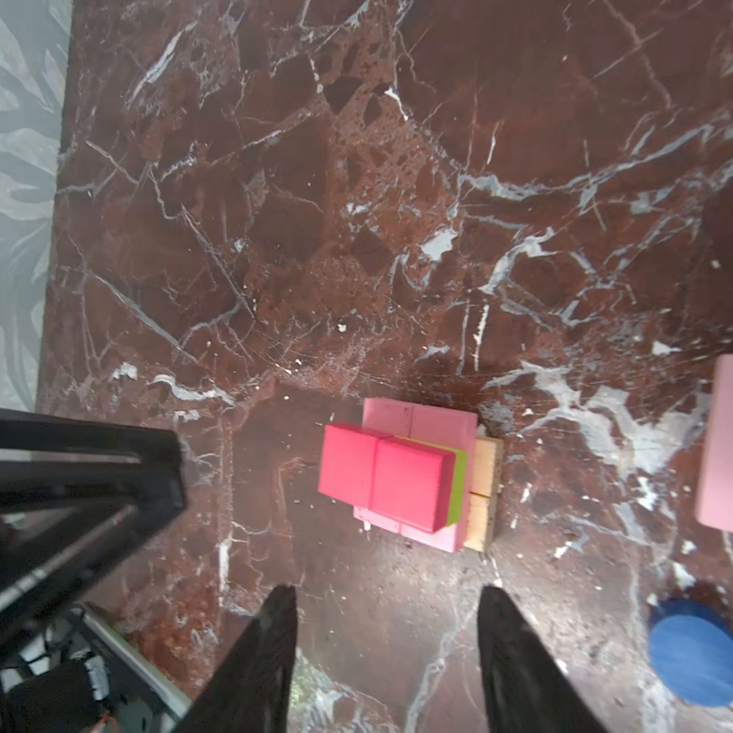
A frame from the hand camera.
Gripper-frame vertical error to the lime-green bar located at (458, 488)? Down 0.040 metres.
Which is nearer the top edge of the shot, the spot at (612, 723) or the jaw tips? The jaw tips.
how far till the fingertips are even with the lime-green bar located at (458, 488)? 0.080 metres.
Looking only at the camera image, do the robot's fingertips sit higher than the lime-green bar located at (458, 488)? No.
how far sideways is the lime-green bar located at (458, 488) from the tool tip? Right 0.036 metres.
